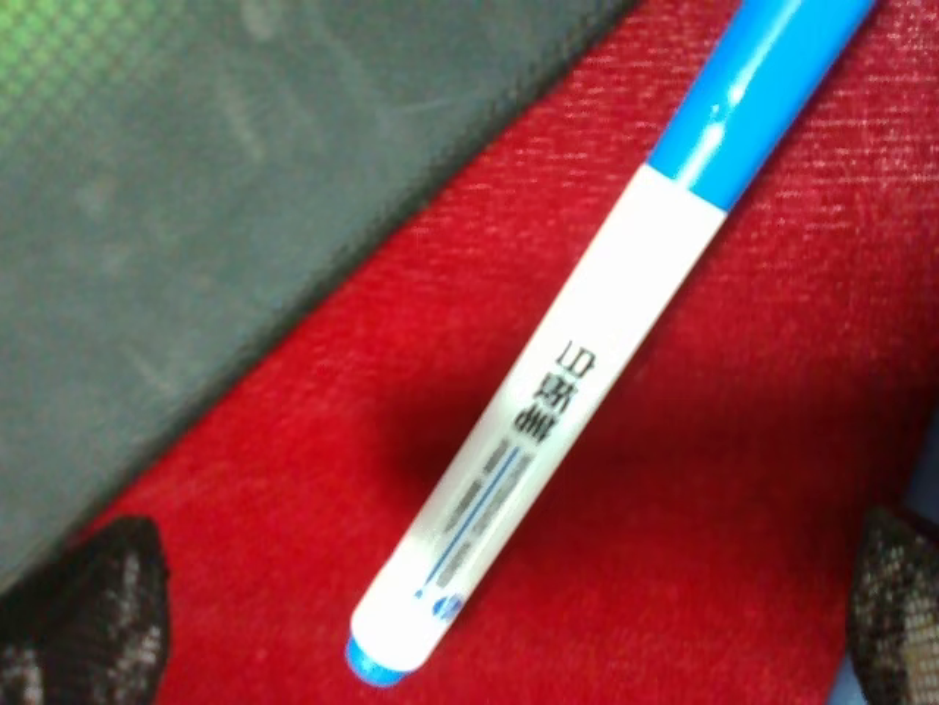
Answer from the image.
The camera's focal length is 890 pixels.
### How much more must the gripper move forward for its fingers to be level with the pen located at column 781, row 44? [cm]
3.3cm

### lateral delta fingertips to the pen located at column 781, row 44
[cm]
right: 4.2cm

